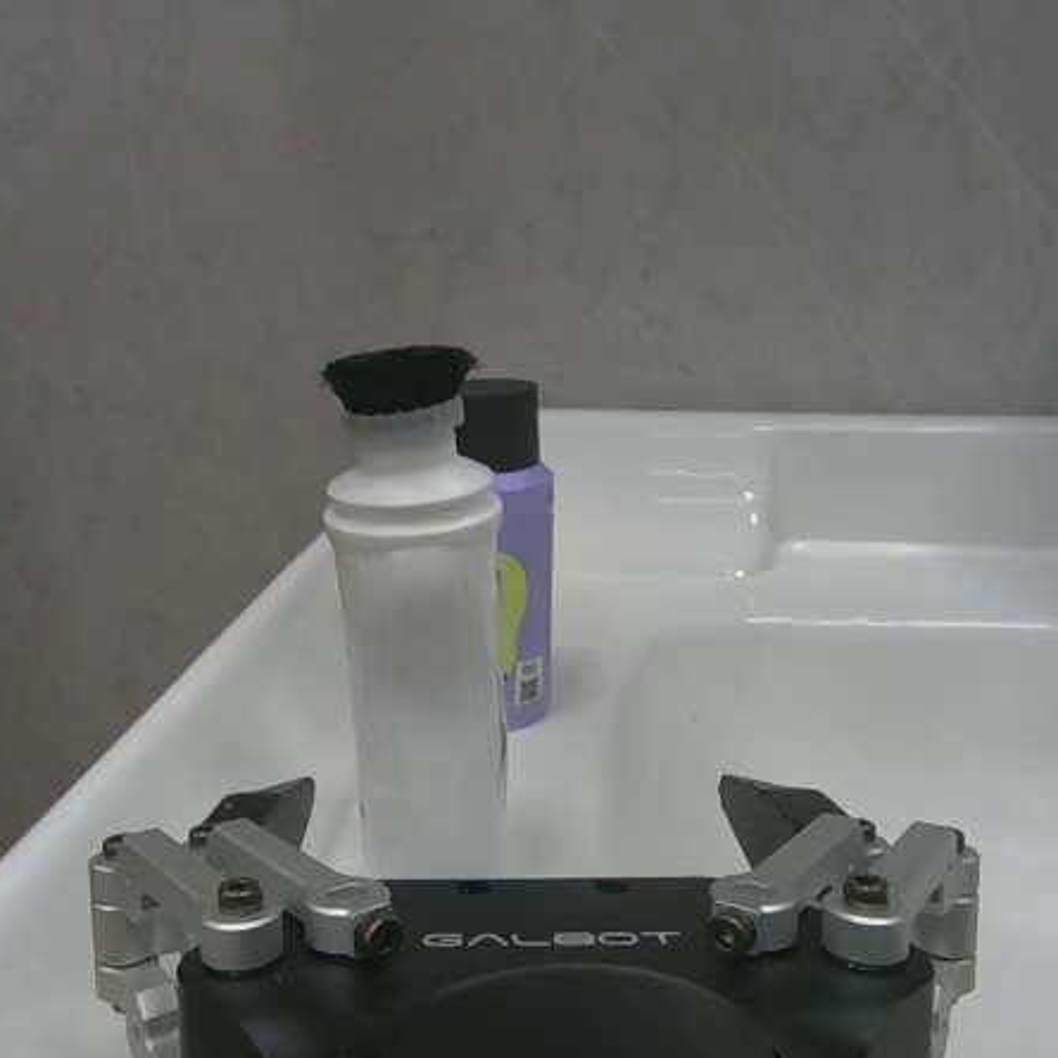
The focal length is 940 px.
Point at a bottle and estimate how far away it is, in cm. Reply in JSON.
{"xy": [412, 517], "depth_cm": 19.7}
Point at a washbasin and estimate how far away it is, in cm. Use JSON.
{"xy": [840, 605], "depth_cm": 45.4}
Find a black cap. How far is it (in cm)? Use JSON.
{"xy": [498, 433], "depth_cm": 30.7}
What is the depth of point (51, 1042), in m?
0.181
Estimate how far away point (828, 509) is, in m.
0.509
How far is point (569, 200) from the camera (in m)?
0.502
